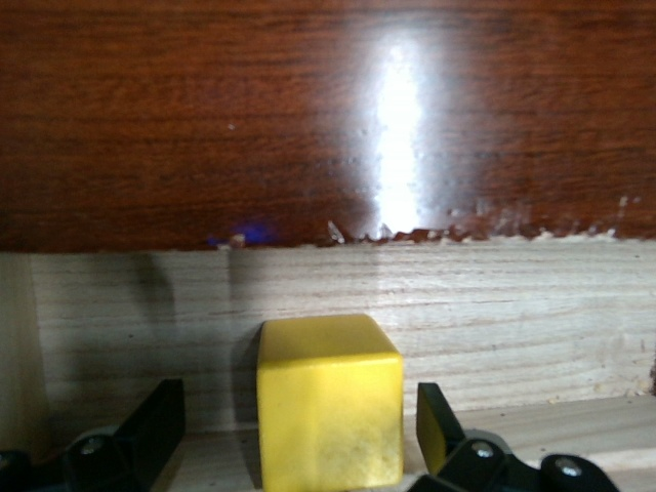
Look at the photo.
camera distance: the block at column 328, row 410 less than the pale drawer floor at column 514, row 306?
Yes.
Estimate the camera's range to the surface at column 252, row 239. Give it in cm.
It's about 8.4 cm away.
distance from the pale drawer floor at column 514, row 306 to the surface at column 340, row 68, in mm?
152 mm or so.
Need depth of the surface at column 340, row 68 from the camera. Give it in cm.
It's about 8.3 cm away.
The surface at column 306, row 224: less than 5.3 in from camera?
Yes.
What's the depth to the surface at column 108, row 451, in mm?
The camera is 104 mm from the surface at column 108, row 451.
